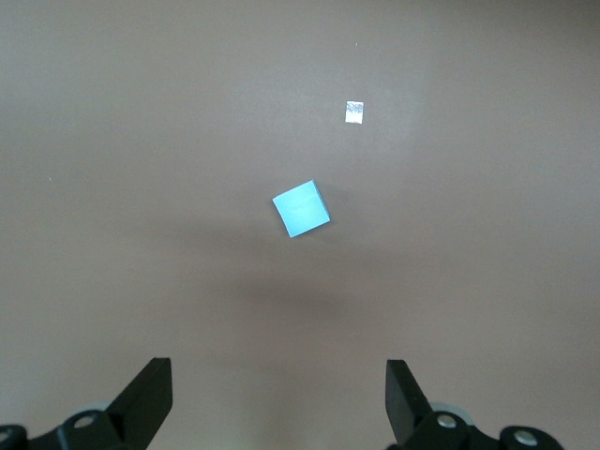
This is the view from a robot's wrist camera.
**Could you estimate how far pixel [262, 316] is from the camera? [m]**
approx. 0.591 m

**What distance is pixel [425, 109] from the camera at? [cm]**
approx. 52.7 cm

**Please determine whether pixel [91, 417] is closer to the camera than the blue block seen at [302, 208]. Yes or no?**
yes

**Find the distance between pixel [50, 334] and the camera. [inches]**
approx. 23.9 in

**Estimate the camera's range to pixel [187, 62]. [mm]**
approx. 523 mm

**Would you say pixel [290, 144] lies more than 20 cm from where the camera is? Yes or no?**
yes

